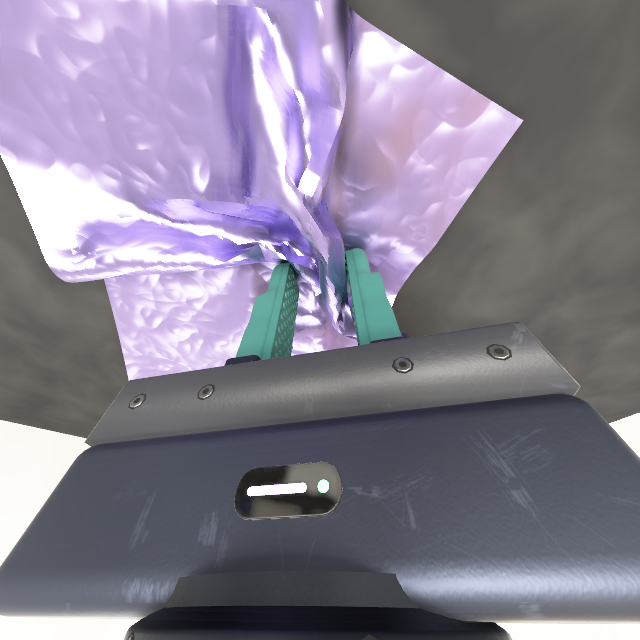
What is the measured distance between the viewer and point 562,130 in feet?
0.351

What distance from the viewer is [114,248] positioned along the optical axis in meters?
0.119

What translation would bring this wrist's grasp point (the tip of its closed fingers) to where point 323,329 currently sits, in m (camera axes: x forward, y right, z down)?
(0.022, 0.002, 0.035)

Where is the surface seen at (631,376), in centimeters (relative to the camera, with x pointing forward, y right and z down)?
(21.4, 26.2, 4.7)

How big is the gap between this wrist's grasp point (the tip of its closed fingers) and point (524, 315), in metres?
0.142

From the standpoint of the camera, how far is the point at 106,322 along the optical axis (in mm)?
178

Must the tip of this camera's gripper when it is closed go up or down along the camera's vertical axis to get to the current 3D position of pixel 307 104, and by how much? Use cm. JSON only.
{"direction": "up", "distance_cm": 4.9}

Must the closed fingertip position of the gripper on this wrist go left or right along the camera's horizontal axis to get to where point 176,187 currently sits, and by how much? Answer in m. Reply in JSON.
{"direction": "left", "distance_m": 0.066}

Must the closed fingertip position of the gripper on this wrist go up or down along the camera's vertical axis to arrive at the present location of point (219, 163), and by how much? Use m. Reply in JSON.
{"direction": "up", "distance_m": 0.038}

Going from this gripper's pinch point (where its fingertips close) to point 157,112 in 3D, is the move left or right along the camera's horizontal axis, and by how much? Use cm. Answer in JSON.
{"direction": "left", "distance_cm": 6.6}

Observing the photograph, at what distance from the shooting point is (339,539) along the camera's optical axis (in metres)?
0.038

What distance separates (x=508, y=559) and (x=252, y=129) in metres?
0.120

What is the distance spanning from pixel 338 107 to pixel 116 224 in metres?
0.114

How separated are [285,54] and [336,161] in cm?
3.9

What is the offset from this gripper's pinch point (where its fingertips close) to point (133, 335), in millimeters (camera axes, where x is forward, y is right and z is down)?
(33, -135, 40)

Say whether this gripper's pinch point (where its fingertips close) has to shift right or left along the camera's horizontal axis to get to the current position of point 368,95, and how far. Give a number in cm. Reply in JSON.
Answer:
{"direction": "right", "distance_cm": 1.8}

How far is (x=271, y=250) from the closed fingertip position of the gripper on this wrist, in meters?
0.032

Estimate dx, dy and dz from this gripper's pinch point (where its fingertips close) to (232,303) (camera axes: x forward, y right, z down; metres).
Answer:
(0.014, -0.057, 0.018)

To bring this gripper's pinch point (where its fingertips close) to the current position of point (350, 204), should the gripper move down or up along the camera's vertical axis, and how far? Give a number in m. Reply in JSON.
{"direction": "up", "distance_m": 0.029}

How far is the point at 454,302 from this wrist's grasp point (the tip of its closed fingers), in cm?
9.0
